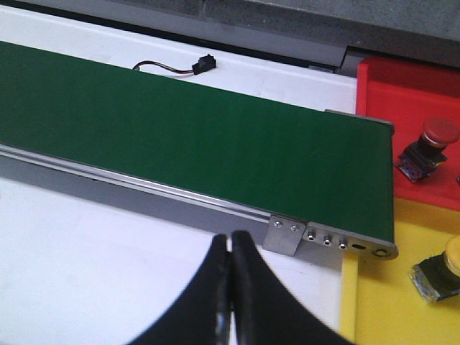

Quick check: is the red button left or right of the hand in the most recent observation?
right
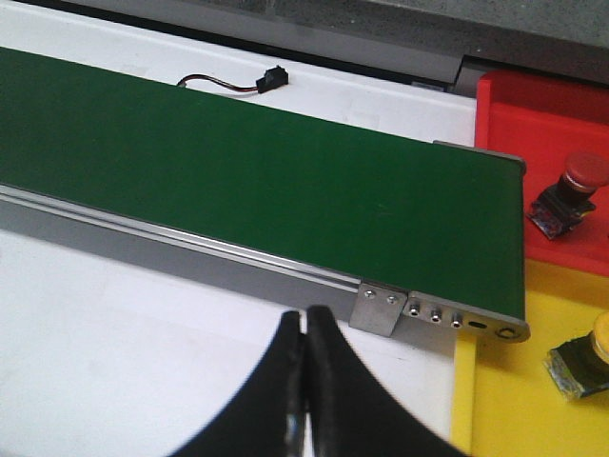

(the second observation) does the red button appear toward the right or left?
right
